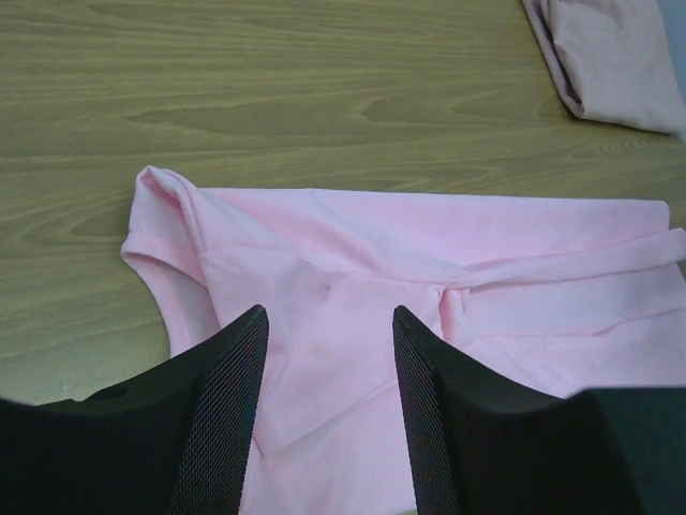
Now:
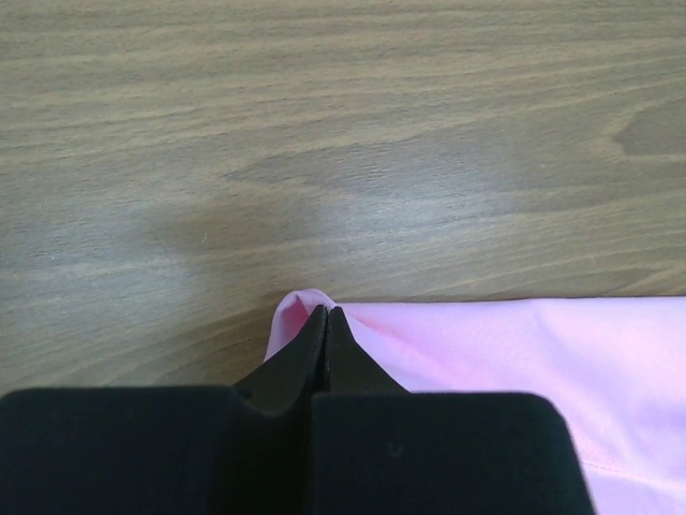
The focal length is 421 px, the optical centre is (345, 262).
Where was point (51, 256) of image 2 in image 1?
[20, 151]
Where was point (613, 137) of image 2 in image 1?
[361, 112]
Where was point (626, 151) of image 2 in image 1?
[370, 119]
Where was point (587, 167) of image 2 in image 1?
[348, 126]
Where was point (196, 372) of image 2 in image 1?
[110, 218]
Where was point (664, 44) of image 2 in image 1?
[380, 71]
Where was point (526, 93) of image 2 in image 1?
[303, 89]
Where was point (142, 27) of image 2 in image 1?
[77, 49]
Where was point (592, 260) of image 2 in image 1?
[361, 173]
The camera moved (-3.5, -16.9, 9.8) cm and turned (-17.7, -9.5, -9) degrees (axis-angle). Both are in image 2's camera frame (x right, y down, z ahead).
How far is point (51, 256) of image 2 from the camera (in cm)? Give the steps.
Same point in image 1: (20, 151)
Lens distortion: small
With the camera's turn undone = (20, 151) rotated by (17.7, 9.5, 9) degrees = (112, -33)
Parallax in y = -33 - 256 = -289 px
Pixels from centre = -33 - 262 = -295 px
Depth = (focal length * move down - pixels from centre * move ahead) / parallax = (421 * (-16.9) - (-295) * 9.8) / (-289) = (-7114.9 - (-2891)) / (-289) = -4223.9 / (-289) = 14.6 cm
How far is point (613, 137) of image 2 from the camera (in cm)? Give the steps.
Same point in image 1: (361, 112)
Lens distortion: small
With the camera's turn undone = (361, 112) rotated by (17.7, 9.5, 9) degrees = (482, -54)
Parallax in y = -54 - 137 = -191 px
Pixels from centre = -54 - 262 = -316 px
Depth = (focal length * move down - pixels from centre * move ahead) / parallax = (421 * (-16.9) - (-316) * 9.8) / (-191) = (-7114.9 - (-3096.8)) / (-191) = -4018.1 / (-191) = 21.0 cm
